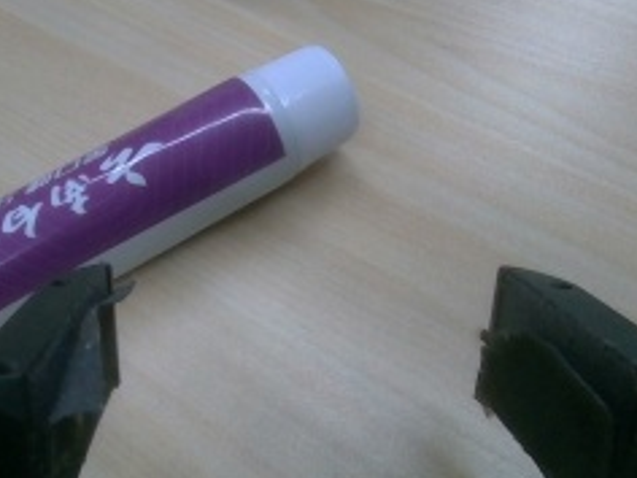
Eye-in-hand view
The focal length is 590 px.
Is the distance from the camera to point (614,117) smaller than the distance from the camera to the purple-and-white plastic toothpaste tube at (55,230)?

no

